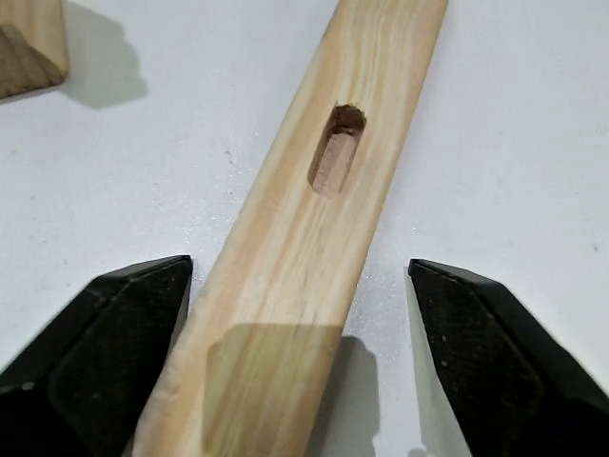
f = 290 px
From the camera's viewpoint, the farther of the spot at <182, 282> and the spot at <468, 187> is the spot at <468, 187>.
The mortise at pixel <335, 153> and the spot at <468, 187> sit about 0.051 m from each other.
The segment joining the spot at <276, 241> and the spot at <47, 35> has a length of 0.120 m.
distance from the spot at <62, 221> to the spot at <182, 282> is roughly 0.049 m
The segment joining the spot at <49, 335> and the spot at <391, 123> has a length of 0.100 m.
